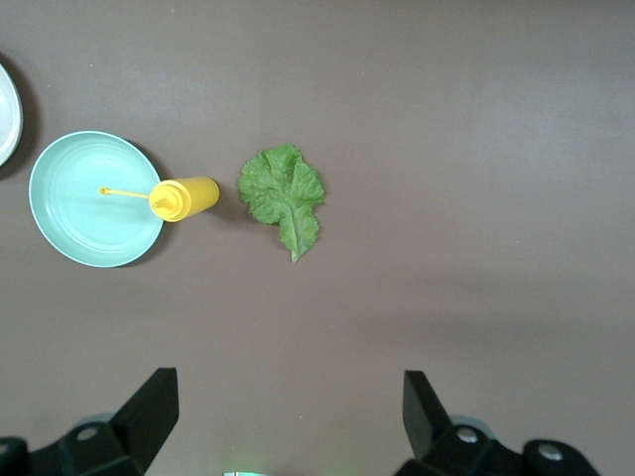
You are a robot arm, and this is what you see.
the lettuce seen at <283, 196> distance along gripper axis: 40.8 centimetres.
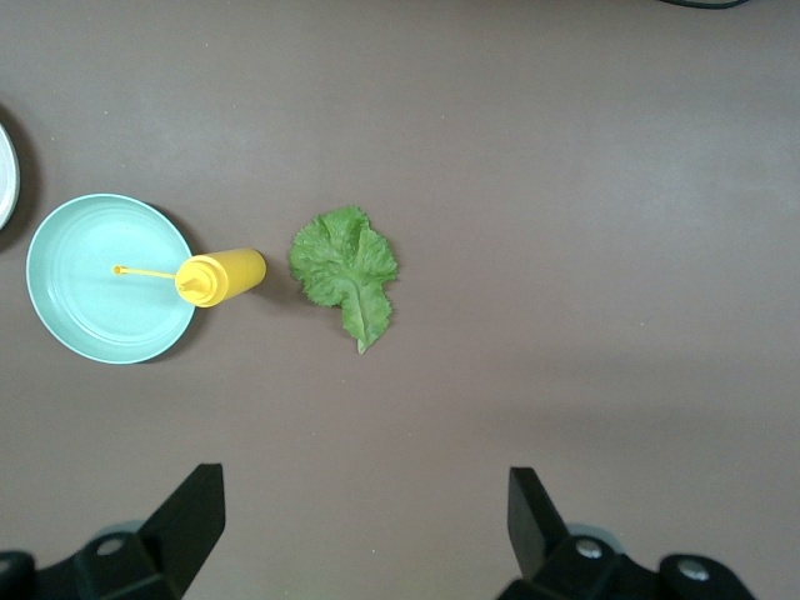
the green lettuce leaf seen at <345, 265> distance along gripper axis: 40.8 centimetres.
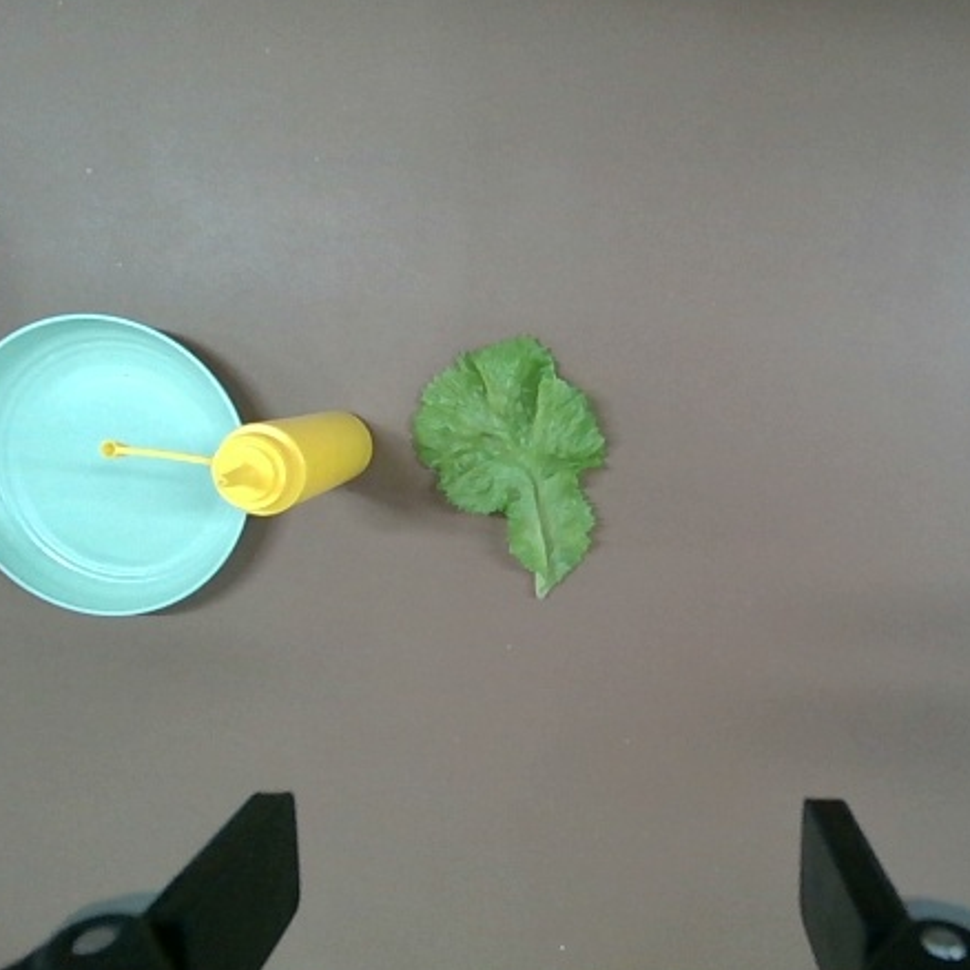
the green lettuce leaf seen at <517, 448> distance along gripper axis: 40.8 centimetres.
